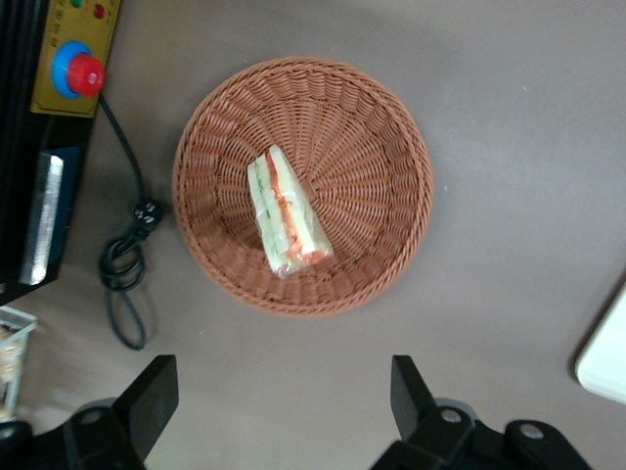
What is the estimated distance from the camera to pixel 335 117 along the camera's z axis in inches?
17.36

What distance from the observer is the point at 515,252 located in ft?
1.59

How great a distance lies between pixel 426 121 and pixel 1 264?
0.50 metres

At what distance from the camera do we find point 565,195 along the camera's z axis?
0.46m

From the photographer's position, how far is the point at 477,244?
48.4cm

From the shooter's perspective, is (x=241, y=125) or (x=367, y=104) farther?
(x=241, y=125)

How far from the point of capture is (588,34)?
418 mm

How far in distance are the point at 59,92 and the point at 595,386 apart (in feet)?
2.45

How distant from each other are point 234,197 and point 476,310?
35.2cm

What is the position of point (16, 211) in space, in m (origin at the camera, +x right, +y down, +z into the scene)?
(-0.313, -0.030, 0.393)

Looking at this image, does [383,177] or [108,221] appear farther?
[108,221]

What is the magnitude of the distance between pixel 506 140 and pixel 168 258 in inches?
17.94

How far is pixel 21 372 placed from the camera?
580mm

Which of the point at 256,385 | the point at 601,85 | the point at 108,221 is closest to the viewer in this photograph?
the point at 601,85

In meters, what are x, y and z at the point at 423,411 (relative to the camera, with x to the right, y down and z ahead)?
(0.032, 0.051, 0.112)

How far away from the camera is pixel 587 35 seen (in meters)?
0.42

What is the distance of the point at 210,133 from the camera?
433mm

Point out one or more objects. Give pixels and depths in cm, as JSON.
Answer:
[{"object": "basket", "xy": [380, 137], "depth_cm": 43.9}, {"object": "sandwich", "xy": [286, 220], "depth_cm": 38.5}, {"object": "tray", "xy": [606, 357], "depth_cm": 50.8}]
